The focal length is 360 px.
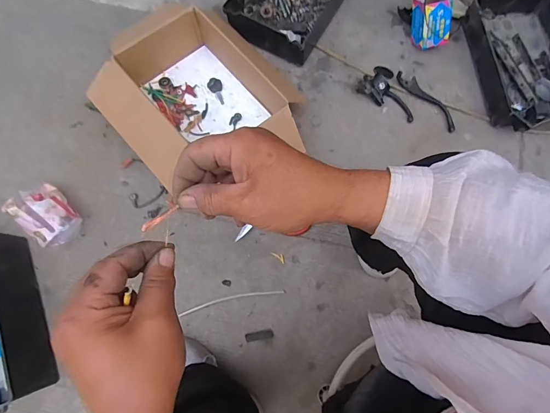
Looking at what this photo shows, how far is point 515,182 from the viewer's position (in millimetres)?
257

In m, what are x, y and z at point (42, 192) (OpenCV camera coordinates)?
(-0.496, -0.029, 0.817)

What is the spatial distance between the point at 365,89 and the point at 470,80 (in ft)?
0.96

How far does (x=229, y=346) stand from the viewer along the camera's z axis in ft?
2.49

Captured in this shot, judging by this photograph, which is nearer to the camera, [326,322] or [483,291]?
[483,291]

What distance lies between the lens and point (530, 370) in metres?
0.22

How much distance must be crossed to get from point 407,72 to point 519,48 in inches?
12.01

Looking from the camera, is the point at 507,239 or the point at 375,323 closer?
the point at 507,239

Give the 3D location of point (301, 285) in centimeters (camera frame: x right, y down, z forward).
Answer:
(6.0, 17.3, 77.6)

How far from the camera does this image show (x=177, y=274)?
0.81 meters

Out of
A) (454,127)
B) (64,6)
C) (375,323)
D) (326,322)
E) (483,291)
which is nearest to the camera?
(483,291)

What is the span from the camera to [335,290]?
77.0 centimetres

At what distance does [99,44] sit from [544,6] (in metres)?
1.14

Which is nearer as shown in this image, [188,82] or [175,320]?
[175,320]

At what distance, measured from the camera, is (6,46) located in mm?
971

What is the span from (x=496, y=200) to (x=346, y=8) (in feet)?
2.87

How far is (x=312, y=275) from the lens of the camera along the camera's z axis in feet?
2.57

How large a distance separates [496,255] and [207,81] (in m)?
0.79

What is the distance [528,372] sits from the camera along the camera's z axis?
223mm

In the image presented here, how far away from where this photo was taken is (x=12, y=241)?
0.80 metres

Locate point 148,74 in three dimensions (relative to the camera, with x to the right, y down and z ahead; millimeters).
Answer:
(-299, -315, 890)

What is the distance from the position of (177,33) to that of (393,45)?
0.54m

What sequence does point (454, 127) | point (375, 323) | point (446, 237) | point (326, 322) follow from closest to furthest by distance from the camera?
point (446, 237), point (375, 323), point (326, 322), point (454, 127)
